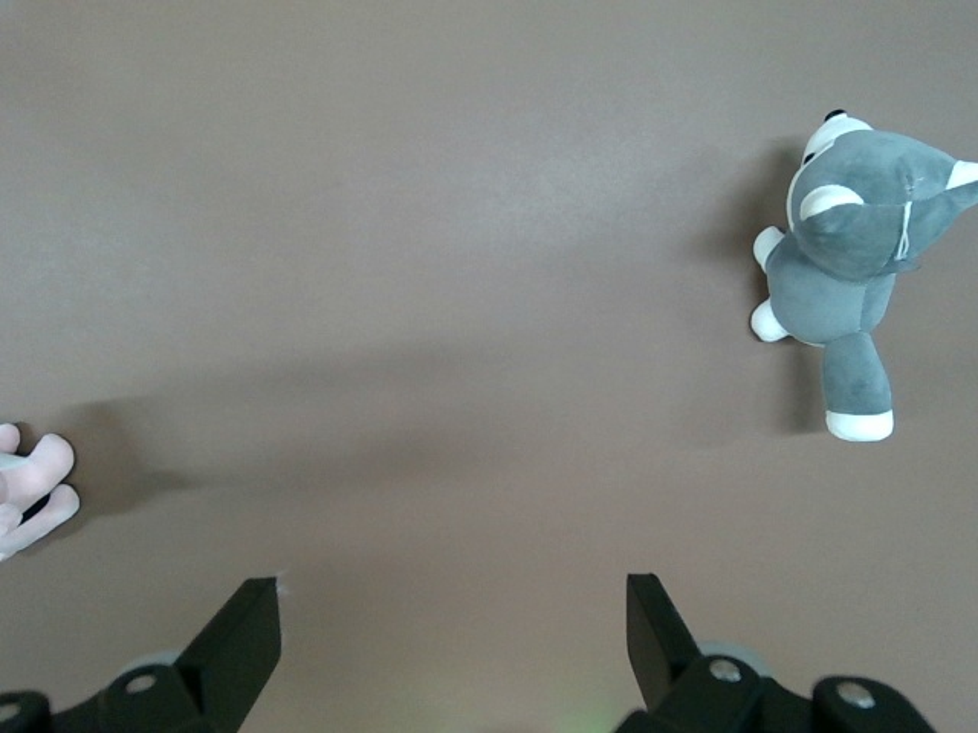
### In a straight line, how far is the toy at x=874, y=194 from the fingertips?
around 433 mm

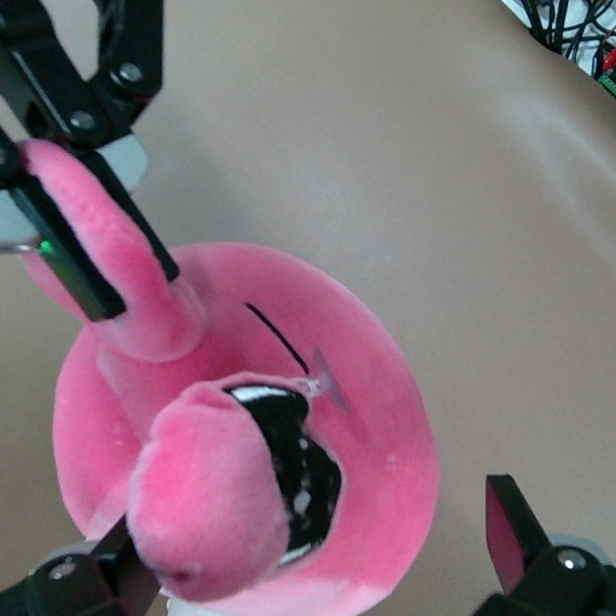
### In a straight line, how far is the small pale-pink-and-white plush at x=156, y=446 from the fingertips?
around 60 mm

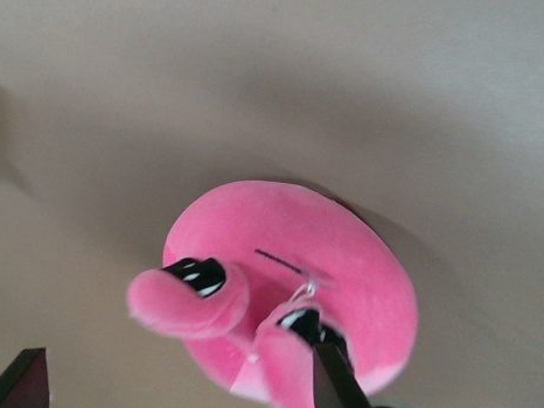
### In a straight line, how far is the toy at x=273, y=272 from the fingertips?
around 101 mm

